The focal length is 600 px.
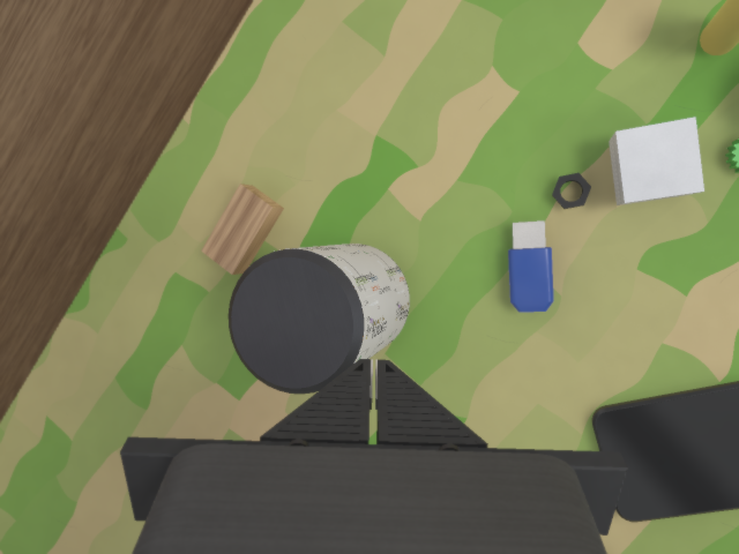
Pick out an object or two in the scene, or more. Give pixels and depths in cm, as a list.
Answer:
- nut (580, 181): 34.9 cm
- cube (656, 162): 31.2 cm
- plug (530, 268): 35.5 cm
- block (241, 229): 40.4 cm
- phone (674, 451): 34.8 cm
- can (315, 313): 29.5 cm

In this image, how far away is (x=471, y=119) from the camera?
0.374 m

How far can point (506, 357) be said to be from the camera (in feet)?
1.244

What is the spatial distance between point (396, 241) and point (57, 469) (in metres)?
0.339

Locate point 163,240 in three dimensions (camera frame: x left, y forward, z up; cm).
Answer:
(15.2, 44.3, 2.7)

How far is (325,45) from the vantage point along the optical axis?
1.302 feet

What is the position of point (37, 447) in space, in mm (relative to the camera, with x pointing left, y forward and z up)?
(272, 493, -140)

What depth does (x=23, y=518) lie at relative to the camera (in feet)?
1.650

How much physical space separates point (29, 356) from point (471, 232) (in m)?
0.738

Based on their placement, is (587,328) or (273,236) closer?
(587,328)

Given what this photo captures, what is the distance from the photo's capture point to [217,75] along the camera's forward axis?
421mm

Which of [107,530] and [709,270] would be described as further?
[107,530]

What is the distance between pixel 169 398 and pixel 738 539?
0.385m

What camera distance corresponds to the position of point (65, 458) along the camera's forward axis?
48.5cm

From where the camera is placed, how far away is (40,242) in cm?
71.5

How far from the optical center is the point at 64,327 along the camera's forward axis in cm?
47.5

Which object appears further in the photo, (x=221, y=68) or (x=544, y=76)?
(x=221, y=68)

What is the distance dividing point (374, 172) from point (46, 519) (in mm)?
394
